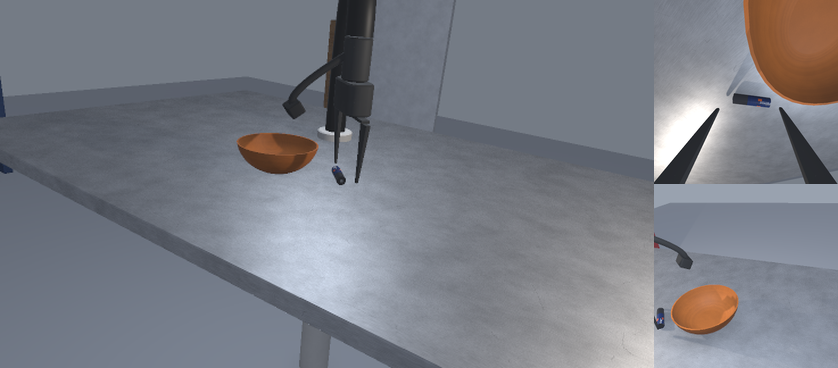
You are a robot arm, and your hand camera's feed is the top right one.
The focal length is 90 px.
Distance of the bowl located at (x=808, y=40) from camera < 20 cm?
yes
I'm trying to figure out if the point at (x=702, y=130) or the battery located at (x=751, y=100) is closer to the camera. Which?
point at (x=702, y=130)
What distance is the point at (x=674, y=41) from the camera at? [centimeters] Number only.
12.1
